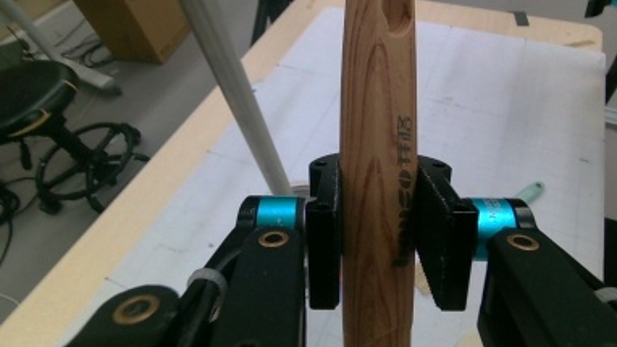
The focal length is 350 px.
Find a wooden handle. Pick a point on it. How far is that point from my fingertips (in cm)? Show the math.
Where the fingertips would meet: pixel (372, 190), depth ≈ 11.4 cm
Wooden handle: pixel (378, 163), depth ≈ 8.9 cm
Forward = object depth - fingertip depth = 8.9 - 11.4 = -2.5 cm
Right of the fingertips ≈ -0.1 cm
Down from the fingertips ≈ -0.8 cm
Total distance = √(forward² + right² + down²) = √((-2.5)² + (-0.1)² + (-0.8)²) = 2.6 cm
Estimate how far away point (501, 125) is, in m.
0.487
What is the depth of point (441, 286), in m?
0.079
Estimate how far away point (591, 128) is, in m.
0.471
